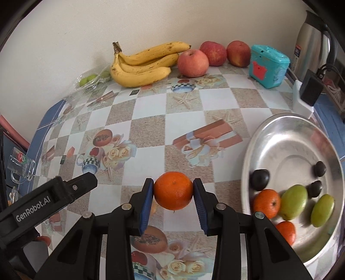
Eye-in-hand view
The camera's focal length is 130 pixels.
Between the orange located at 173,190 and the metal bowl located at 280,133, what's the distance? 19.0 centimeters
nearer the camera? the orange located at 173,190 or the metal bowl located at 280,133 the orange
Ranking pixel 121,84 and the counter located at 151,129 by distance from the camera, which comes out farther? pixel 121,84
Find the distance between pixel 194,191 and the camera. 10.8 centimeters
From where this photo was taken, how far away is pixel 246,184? 12.1 centimeters
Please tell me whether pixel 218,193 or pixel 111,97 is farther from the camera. pixel 111,97
